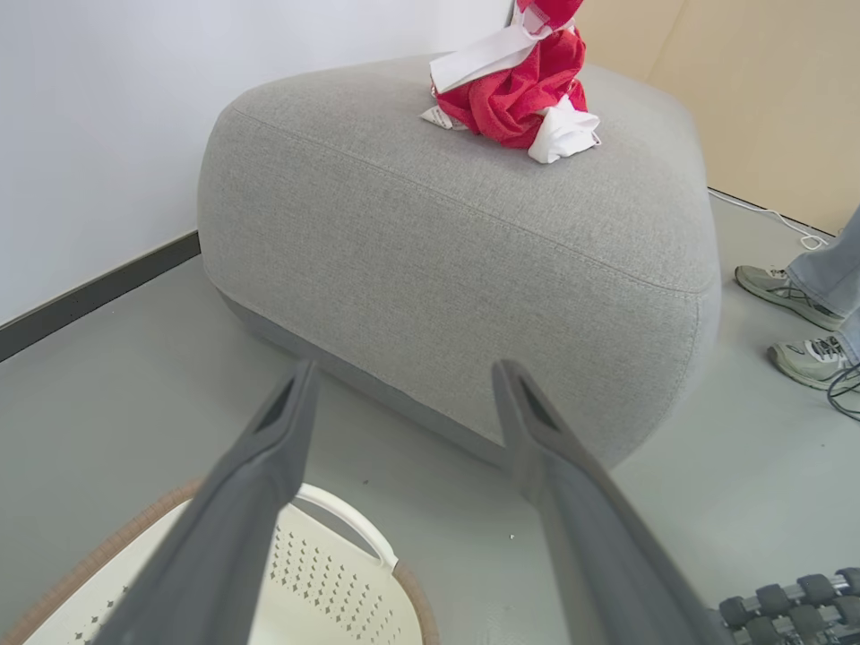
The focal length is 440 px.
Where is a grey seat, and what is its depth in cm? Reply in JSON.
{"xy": [460, 233], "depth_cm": 36.3}
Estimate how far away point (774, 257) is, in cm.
127.4
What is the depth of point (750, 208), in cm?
156.8
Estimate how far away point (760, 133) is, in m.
1.492
